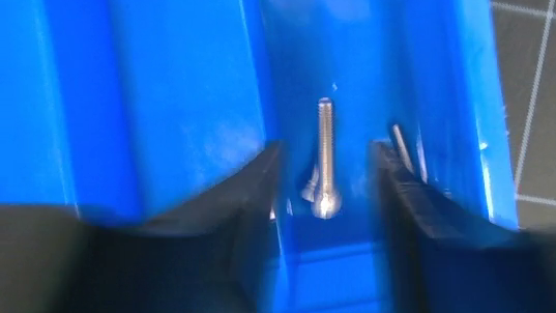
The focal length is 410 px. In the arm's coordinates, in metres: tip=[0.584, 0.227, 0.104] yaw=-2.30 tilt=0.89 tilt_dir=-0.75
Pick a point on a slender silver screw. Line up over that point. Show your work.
Slender silver screw: pixel (326, 148)
Going straight down, the gripper lands at: (325, 136)
Gap right in the image ≈ 0.000 m
Gap up in the image ≈ -0.006 m
Image right, in the arm's axes = (cos(yaw), sin(yaw)) = (cos(-2.30), sin(-2.30)) = (-0.666, -0.746)
Image up, in the arm's axes = (-sin(yaw), cos(yaw)) = (0.746, -0.666)
Move = gap right × image right + gap up × image up = 0.000 × (-0.666, -0.746) + (-0.006) × (0.746, -0.666) = (-0.004, 0.004) m
Goal = tip + move = (0.584, 0.227) + (-0.004, 0.004) = (0.580, 0.231) m
Distance to move = √((-0.004)² + 0.004²) = 0.006 m
Already lined up (within 0.02 m)? 0.006 < 0.02, so yes
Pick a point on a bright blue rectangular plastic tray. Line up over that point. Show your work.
Bright blue rectangular plastic tray: pixel (461, 8)
Going straight down, the gripper lands at: (325, 136)
Gap right in the image ≈ 0.049 m
Gap up in the image ≈ 0.052 m
Image right, in the arm's axes = (cos(yaw), sin(yaw)) = (cos(-2.30), sin(-2.30)) = (-0.666, -0.746)
Image up, in the arm's axes = (-sin(yaw), cos(yaw)) = (0.746, -0.666)
Move = gap right × image right + gap up × image up = 0.049 × (-0.666, -0.746) + 0.052 × (0.746, -0.666) = (0.006, -0.071) m
Goal = tip + move = (0.584, 0.227) + (0.006, -0.071) = (0.590, 0.156) m
Distance to move = √(0.006² + (-0.071)²) = 0.071 m
Already lined up (within 0.02 m)? 0.071 ≥ 0.02, so no
